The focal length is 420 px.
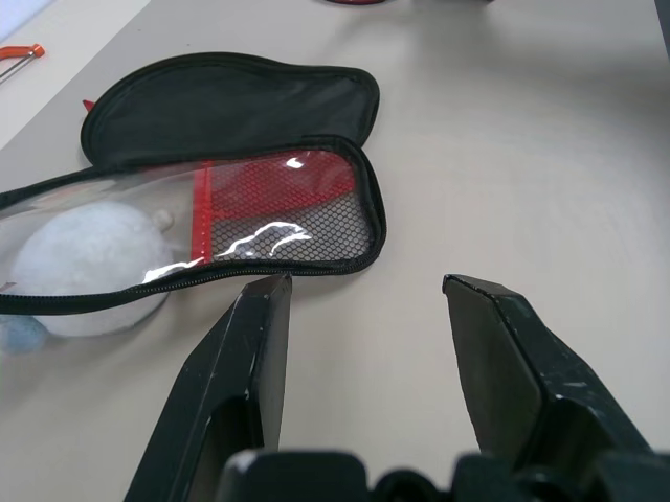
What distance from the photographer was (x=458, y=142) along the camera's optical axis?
29.5cm

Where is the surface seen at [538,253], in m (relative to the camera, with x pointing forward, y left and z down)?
(0.235, -0.116, 0.000)

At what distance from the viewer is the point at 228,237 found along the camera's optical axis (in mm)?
243

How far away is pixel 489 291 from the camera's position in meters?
0.08

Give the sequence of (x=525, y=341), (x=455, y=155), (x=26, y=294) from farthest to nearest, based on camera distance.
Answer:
(x=455, y=155) → (x=26, y=294) → (x=525, y=341)

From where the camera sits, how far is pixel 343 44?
0.40 metres

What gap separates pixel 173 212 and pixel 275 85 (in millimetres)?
171

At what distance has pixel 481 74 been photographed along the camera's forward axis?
1.098 feet

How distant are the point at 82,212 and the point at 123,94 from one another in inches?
8.64

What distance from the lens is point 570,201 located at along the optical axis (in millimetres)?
252

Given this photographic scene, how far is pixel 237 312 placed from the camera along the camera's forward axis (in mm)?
75

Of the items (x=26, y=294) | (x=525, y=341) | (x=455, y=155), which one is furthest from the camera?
(x=455, y=155)

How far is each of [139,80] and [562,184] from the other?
0.39 m

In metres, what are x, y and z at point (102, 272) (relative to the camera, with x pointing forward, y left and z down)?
(0.216, 0.122, 0.010)

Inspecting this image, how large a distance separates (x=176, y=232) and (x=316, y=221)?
0.281ft

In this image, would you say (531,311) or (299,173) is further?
(299,173)

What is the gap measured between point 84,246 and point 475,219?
223 millimetres

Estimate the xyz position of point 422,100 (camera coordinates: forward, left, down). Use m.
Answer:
(0.328, -0.069, -0.121)

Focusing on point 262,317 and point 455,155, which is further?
point 455,155

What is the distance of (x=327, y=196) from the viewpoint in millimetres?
275

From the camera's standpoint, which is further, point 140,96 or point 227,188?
point 140,96

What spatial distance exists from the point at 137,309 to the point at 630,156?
12.56 inches

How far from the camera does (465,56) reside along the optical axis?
0.35 meters
